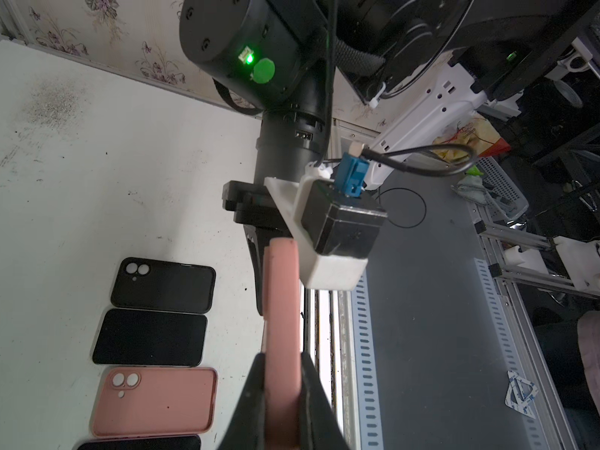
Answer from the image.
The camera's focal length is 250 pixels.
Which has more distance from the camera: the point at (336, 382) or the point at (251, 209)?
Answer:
The point at (336, 382) is further.
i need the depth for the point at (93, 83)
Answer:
It's 20.7 in away.
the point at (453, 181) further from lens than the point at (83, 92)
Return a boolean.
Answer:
true
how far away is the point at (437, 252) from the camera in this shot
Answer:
Roughly 26.0 in from the viewpoint.
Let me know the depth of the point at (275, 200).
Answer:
6.5 in from the camera.
